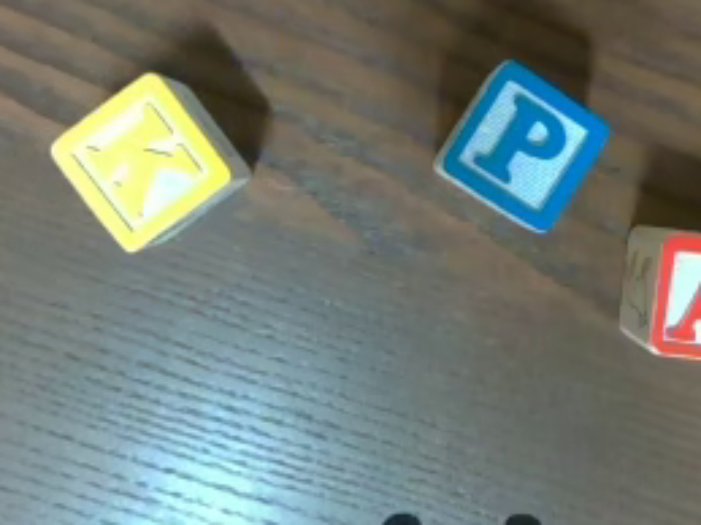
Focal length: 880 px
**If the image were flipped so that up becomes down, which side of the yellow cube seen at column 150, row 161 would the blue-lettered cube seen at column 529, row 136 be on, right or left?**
Right

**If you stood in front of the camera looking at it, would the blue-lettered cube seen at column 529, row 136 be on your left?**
Yes

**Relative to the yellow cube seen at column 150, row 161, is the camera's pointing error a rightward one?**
Yes

